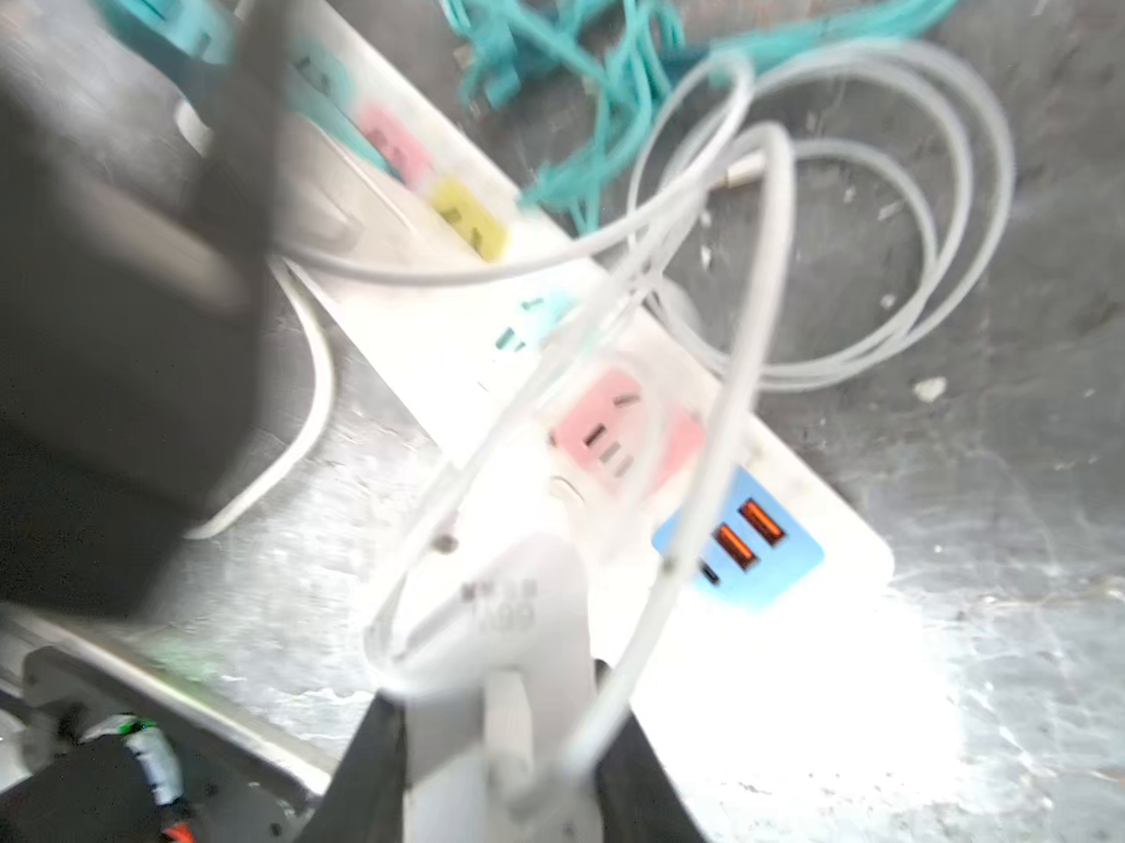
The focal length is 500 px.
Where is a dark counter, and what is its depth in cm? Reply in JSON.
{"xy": [1103, 409], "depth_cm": 13.8}
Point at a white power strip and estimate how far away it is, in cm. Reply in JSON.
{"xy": [408, 332], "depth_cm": 17.0}
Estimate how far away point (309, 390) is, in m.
0.231
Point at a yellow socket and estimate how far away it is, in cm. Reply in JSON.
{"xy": [467, 216], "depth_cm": 16.9}
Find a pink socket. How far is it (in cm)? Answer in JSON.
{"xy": [597, 426], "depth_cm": 15.7}
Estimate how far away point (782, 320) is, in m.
0.165
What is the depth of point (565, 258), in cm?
15.8
